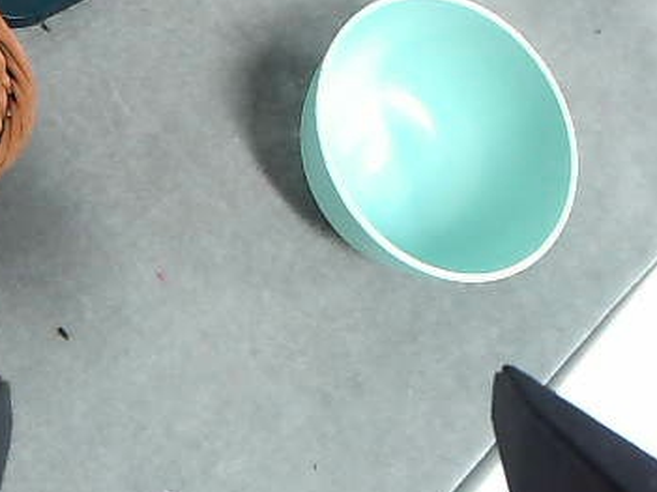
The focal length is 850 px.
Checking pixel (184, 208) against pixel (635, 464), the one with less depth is pixel (635, 464).
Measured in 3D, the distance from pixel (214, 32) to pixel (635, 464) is 30 cm.
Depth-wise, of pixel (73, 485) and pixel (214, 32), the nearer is pixel (73, 485).
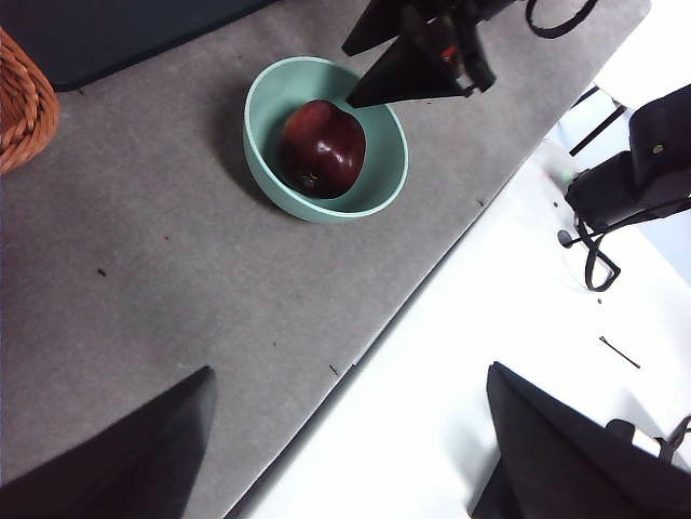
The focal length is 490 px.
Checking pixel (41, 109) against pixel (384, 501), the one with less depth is pixel (41, 109).
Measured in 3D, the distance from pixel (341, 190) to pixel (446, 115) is 18 cm.
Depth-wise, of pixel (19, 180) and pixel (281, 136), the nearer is pixel (19, 180).
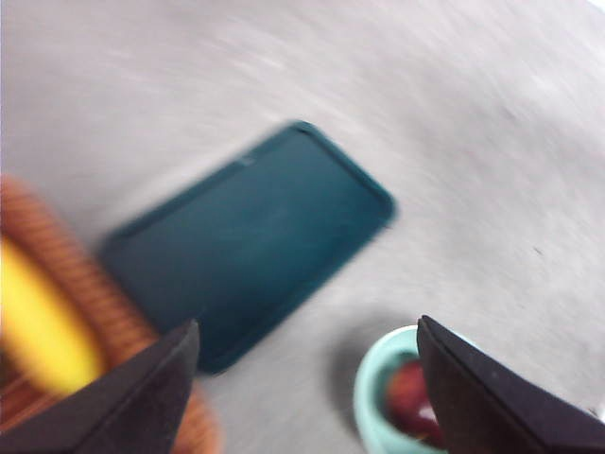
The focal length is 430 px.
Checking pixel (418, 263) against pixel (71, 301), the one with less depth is pixel (71, 301).
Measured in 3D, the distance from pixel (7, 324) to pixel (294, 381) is 22 cm.
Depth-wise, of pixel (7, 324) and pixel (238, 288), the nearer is pixel (7, 324).
